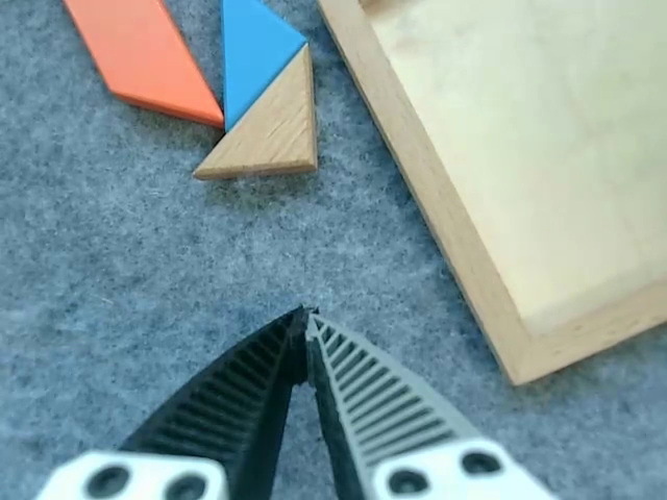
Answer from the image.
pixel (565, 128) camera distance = 0.126 meters.
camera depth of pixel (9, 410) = 0.140 meters.
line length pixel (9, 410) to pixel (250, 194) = 0.097 meters.
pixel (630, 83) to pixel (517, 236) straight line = 0.050 meters.
